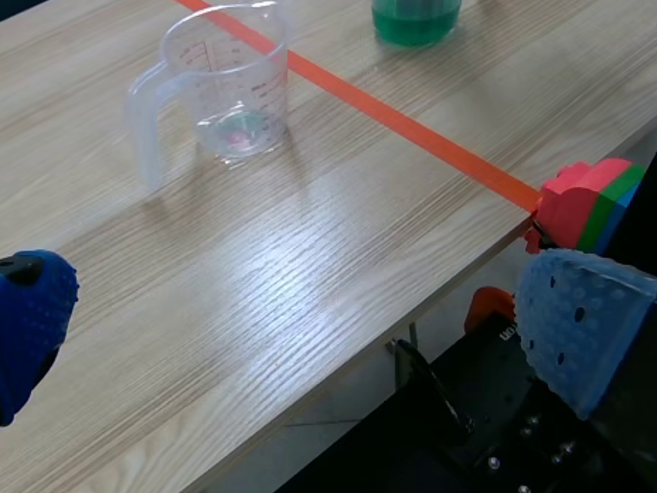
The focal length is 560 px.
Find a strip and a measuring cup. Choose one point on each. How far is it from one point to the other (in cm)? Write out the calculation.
Strip: pixel (476, 167), depth ≈ 39.0 cm
Measuring cup: pixel (227, 82), depth ≈ 37.2 cm
Difference across the image ≈ 18.2 cm
Depth difference = 39.0 - 37.2 = 1.8 cm
Straight-line distance = √(difference across the image² + depth difference²) = √(18.2² + 1.8²) = 18.3 cm
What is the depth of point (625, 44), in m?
0.45
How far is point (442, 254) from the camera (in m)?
0.35
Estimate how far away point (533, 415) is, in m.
0.47
